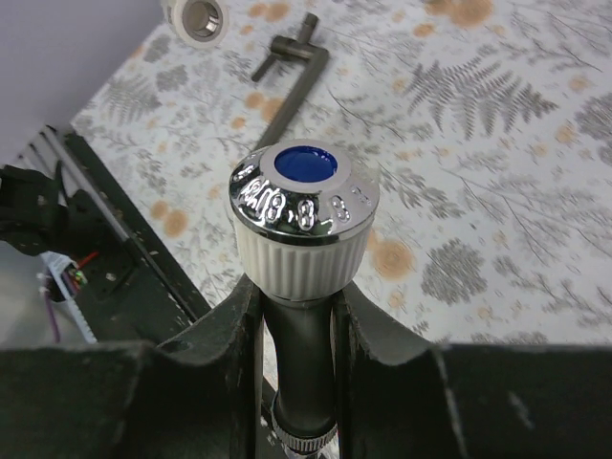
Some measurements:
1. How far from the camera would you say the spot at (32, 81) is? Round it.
0.65 m
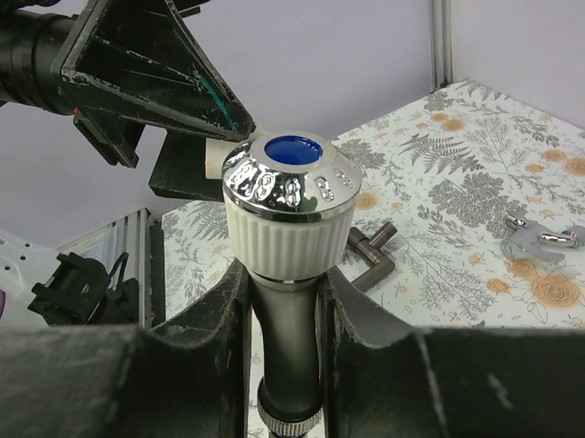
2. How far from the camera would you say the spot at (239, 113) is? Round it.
0.17 m
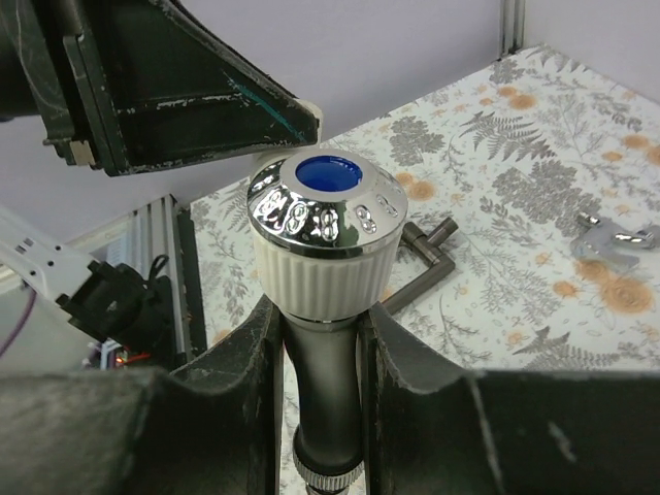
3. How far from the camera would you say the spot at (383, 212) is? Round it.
0.09 m
